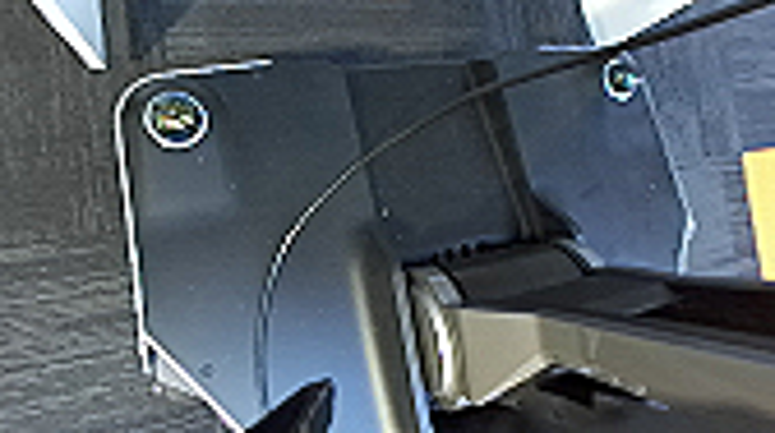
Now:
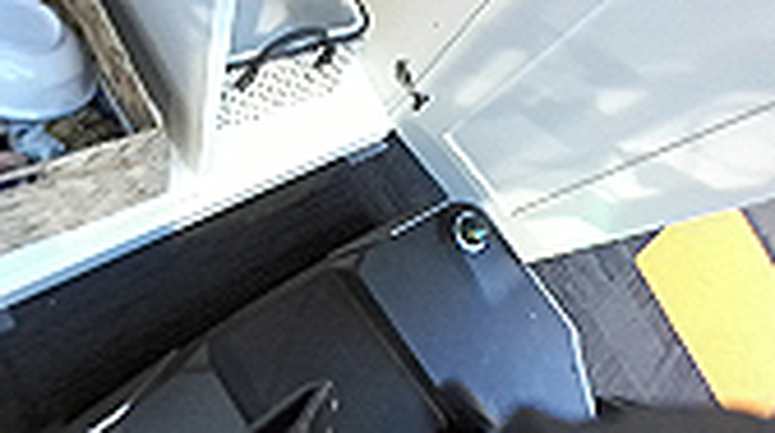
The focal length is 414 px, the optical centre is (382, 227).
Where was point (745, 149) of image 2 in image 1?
out of view
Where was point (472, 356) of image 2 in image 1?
[576, 188]
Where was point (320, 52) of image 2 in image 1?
out of view
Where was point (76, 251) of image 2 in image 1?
out of view
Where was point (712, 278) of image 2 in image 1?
out of view
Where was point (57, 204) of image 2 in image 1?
out of view
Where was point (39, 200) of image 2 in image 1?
out of view
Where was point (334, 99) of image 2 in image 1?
out of view
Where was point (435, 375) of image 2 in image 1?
[534, 183]
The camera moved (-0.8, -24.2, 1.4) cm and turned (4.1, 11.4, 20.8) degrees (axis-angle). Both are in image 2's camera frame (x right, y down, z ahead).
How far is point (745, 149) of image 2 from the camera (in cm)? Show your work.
Match in image 1: out of view, so can't triangulate
Estimated depth ≈ 46.9 cm
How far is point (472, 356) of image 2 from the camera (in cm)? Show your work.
Match in image 1: (576, 188)
Lens distortion: small
Corrected for the turn = (576, 188) rotated by (-4.1, -11.4, -20.8) degrees = (465, 171)
Parallax in y = 171 - 356 = -185 px
Pixels from centre = 171 - 227 = -56 px
Depth = (focal length · move down - pixels from centre · move ahead) / parallax = (414 · (-24.2) - (-56) · 1.4) / (-185) = (-10018.8 - (-78.4)) / (-185) = -9940.4 / (-185) = 53.7 cm
